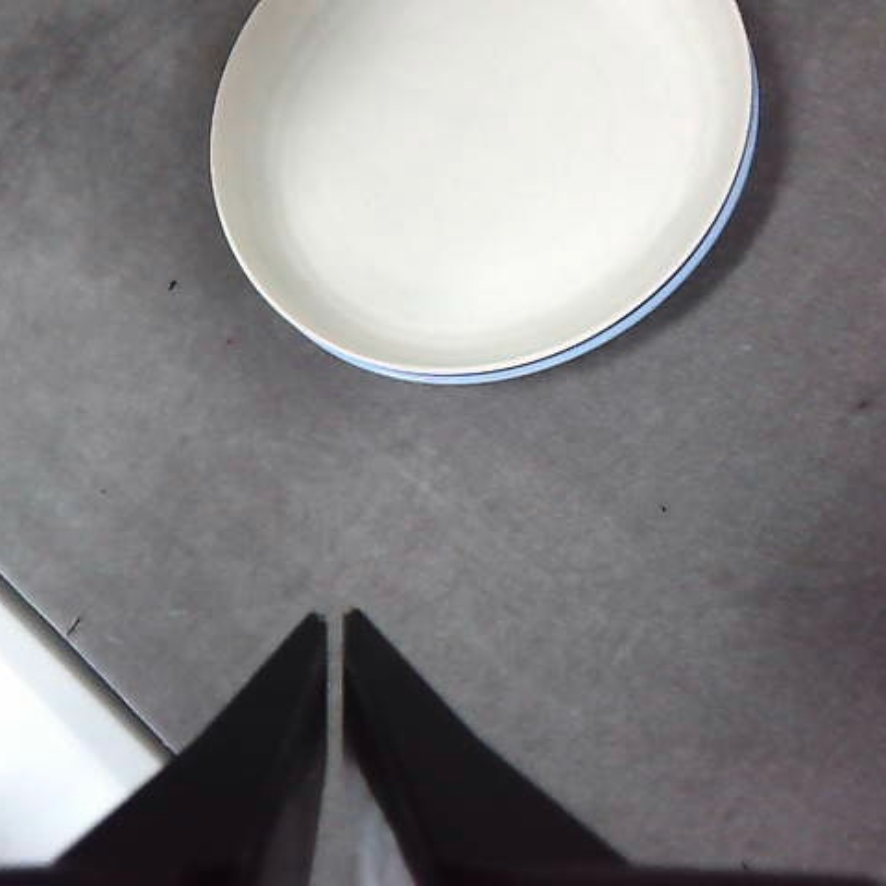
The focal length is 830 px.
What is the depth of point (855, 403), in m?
0.280
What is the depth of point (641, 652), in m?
0.286
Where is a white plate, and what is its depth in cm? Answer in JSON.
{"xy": [460, 185], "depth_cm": 33.9}
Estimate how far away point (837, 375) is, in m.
0.283
